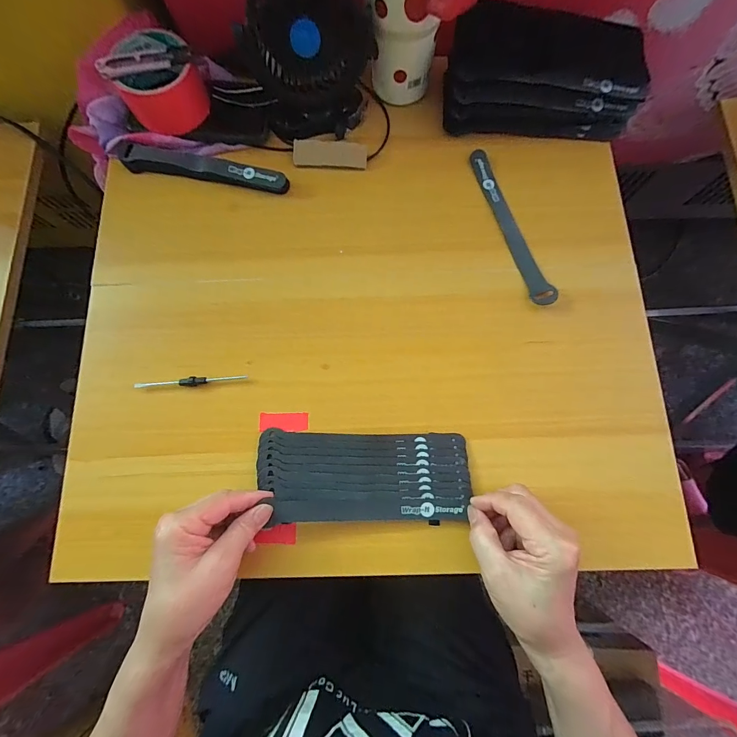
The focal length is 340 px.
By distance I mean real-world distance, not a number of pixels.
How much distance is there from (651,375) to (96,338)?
1.875ft

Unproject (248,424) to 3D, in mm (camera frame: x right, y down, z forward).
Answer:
(-122, 57, 351)

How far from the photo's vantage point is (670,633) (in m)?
0.797

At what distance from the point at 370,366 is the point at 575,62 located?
368mm

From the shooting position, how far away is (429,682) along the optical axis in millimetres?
353

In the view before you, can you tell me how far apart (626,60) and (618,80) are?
2.5 cm

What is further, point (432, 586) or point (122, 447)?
point (432, 586)

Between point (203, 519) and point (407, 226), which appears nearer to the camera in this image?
point (203, 519)

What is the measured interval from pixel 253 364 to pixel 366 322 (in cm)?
12.7

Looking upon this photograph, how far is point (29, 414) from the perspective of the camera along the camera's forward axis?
94.1 centimetres

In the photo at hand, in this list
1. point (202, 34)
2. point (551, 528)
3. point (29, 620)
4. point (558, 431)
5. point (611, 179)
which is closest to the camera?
point (551, 528)

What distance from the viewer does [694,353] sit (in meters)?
0.875

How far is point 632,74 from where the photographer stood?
0.356 metres

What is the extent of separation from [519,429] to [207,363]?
0.321m

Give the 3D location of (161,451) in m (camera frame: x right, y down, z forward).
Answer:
(-0.211, 0.084, 0.352)

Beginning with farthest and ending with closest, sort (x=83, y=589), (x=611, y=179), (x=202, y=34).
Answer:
(x=83, y=589), (x=202, y=34), (x=611, y=179)

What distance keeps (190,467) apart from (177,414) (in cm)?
5.6

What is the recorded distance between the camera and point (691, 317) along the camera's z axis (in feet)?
2.933

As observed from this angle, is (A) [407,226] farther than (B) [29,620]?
No

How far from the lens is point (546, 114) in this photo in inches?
15.22

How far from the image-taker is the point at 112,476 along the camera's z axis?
0.347 meters

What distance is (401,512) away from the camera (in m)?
0.316

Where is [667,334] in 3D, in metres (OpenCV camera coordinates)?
(0.807, -0.093, 0.930)
